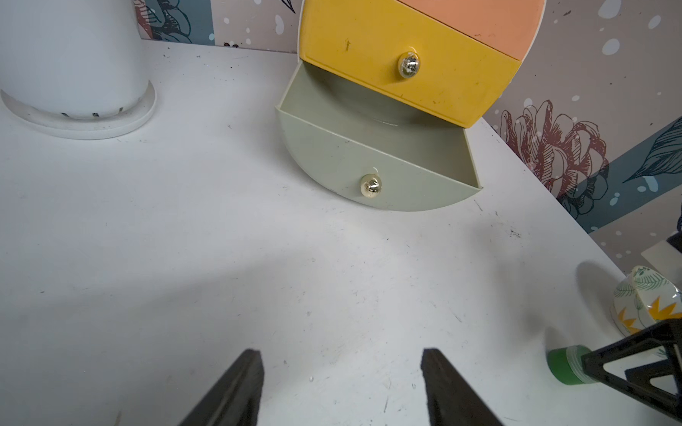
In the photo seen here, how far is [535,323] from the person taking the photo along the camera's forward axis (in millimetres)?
317

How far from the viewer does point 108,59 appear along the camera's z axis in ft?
0.718

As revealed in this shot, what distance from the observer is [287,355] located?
213 millimetres

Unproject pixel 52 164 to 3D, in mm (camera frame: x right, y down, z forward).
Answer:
(-259, -41, 234)

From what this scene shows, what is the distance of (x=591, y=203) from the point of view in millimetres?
514

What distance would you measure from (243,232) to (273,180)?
7.3 centimetres

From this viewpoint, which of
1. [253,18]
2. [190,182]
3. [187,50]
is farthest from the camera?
[253,18]

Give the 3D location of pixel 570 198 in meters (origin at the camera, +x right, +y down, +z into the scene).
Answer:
(0.487, -0.028, 0.541)

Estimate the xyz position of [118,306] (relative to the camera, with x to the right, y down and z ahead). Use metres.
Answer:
(-0.167, 0.066, 0.195)

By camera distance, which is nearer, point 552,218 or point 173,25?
point 173,25

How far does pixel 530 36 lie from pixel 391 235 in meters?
0.232

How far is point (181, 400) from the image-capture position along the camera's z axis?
0.179m

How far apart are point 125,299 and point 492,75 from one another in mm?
389

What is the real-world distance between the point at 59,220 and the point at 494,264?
1.518ft

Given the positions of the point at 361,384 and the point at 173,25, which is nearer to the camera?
the point at 361,384

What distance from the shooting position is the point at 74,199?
0.224 metres

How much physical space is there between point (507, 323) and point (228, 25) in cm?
58.8

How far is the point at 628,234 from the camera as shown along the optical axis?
0.477 metres

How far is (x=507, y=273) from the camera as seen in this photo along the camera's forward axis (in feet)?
1.140

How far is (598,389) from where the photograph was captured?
0.295m

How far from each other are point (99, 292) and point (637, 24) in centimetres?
78.7

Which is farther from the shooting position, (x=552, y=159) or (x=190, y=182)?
(x=552, y=159)

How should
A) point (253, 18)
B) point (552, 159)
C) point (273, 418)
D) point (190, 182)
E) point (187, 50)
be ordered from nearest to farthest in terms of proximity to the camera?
point (273, 418), point (190, 182), point (187, 50), point (253, 18), point (552, 159)
